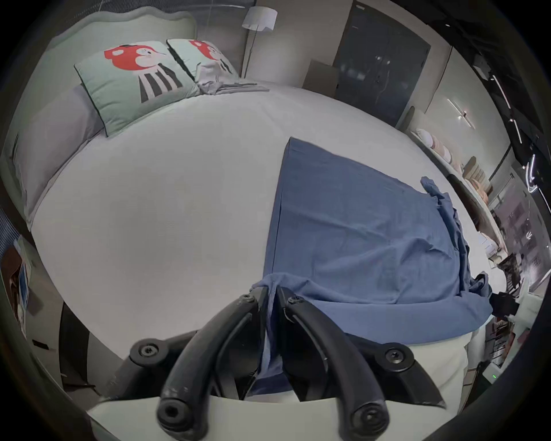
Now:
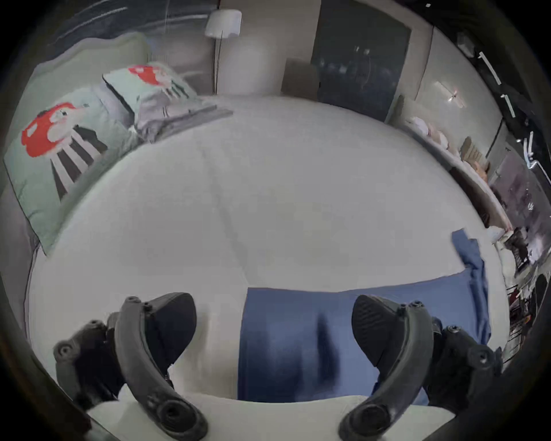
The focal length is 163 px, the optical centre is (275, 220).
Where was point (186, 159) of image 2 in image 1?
[245, 103]
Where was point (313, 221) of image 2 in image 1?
[321, 133]
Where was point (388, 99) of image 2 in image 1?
[400, 109]
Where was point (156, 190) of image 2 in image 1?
[229, 109]
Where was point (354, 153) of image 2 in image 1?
[352, 124]
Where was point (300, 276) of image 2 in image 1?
[314, 142]
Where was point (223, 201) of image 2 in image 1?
[273, 118]
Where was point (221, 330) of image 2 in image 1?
[275, 146]
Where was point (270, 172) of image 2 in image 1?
[298, 115]
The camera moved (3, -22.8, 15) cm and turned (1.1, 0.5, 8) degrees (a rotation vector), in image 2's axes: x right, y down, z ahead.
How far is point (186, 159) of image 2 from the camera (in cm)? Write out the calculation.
Match in image 1: (245, 103)
Lens distortion: too large to triangulate
Depth ≈ 29.0 cm
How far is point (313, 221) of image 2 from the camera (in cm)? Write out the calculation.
Match in image 1: (321, 133)
Lens distortion: too large to triangulate
Depth ≈ 21.9 cm
